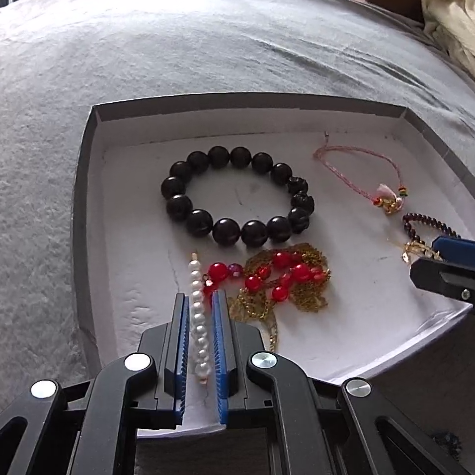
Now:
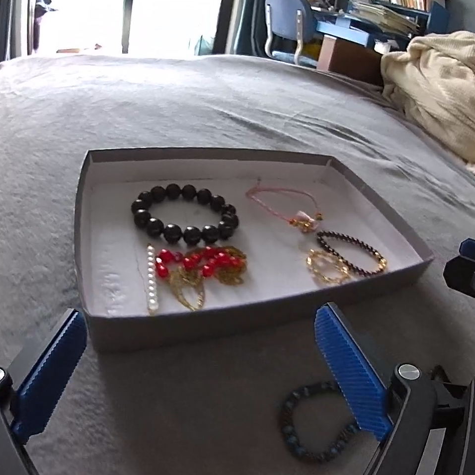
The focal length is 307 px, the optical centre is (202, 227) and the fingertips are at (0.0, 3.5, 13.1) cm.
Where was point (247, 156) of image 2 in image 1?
[311, 104]
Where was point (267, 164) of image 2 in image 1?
[334, 114]
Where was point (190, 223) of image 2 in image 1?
[248, 210]
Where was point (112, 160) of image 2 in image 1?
[128, 116]
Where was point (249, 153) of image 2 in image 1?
[312, 99]
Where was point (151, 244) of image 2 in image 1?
[195, 251]
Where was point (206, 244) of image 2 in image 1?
[275, 244]
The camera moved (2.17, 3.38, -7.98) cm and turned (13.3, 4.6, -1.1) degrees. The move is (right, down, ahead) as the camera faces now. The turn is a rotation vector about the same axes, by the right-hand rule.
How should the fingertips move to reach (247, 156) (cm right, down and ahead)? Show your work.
Match in image 1: (311, 104)
Lens distortion: too large to triangulate
Depth ~ 32.4 cm
Right of the camera ~ 4.9 cm
Down from the camera ~ -7.7 cm
Offset = (right, down, depth) - fingertips = (4.9, -7.7, 32.4) - (0.0, 3.5, 13.1) = (4.9, -11.2, 19.3) cm
Between the fingers? no
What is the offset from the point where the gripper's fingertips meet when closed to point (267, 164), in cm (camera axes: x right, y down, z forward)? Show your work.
Match in image 1: (334, 114)
Lens distortion: too large to triangulate
Depth ~ 33.5 cm
Right of the camera ~ 7.3 cm
Down from the camera ~ -7.1 cm
Offset = (right, down, depth) - fingertips = (7.3, -7.1, 33.5) - (0.0, 3.5, 13.1) = (7.3, -10.6, 20.4) cm
Between the fingers? no
